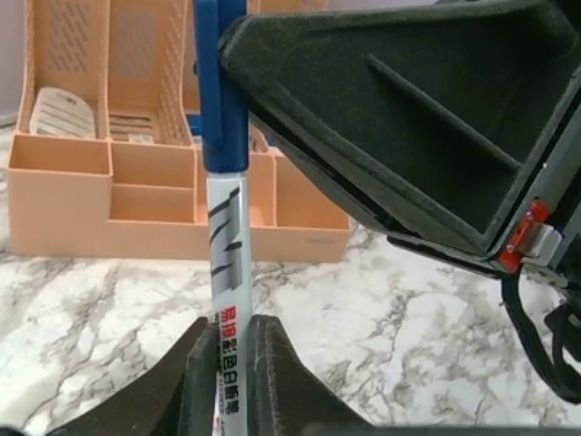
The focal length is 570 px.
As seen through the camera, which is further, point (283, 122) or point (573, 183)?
point (573, 183)

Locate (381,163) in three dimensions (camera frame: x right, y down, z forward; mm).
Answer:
(22, -13, 142)

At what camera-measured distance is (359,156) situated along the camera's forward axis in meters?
0.138

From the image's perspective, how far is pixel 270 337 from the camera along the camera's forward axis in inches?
4.77

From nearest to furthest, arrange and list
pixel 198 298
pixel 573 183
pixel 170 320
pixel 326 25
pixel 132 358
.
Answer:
pixel 326 25 → pixel 573 183 → pixel 132 358 → pixel 170 320 → pixel 198 298

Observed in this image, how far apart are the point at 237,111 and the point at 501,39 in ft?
0.250

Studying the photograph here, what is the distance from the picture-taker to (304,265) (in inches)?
23.20

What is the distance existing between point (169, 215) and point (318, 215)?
0.173m

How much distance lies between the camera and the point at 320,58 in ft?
0.437

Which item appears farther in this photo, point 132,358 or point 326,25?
point 132,358

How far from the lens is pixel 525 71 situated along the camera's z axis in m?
0.161

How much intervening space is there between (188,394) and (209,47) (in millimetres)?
75

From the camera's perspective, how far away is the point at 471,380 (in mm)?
506

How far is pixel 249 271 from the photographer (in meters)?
0.140

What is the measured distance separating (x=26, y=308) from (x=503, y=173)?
0.406 m

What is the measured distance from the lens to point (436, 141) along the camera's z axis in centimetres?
15.0

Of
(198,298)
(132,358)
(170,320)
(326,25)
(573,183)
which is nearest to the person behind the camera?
(326,25)

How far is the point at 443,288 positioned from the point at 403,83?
505 mm

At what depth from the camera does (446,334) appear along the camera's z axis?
551 mm

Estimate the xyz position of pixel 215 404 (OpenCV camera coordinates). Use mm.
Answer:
(-19, 46, 137)

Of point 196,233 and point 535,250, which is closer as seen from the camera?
point 535,250

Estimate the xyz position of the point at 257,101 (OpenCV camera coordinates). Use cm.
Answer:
(-0.8, -2.6, 13.2)

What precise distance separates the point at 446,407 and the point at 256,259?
22.6cm
